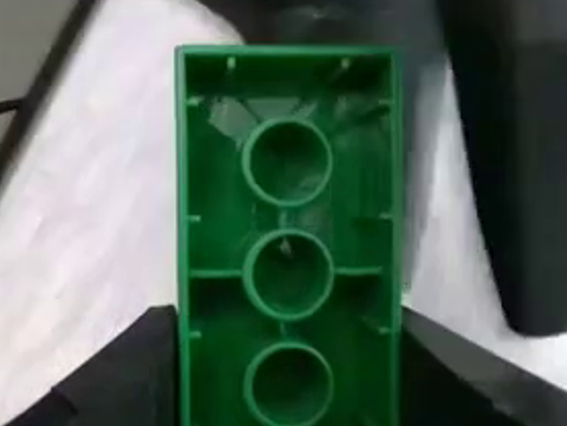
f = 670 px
closer one (the point at x=295, y=23, the point at x=115, y=359):
the point at x=115, y=359
nearest pick (the point at x=502, y=203, the point at x=346, y=199):
the point at x=502, y=203
the point at x=346, y=199 to the point at x=502, y=203 straight line:
2.7cm
the point at x=228, y=406 depth value:
10.0cm
the point at x=535, y=269 distance from viewpoint:
8.6cm
camera depth of the point at x=520, y=300:
8.8cm
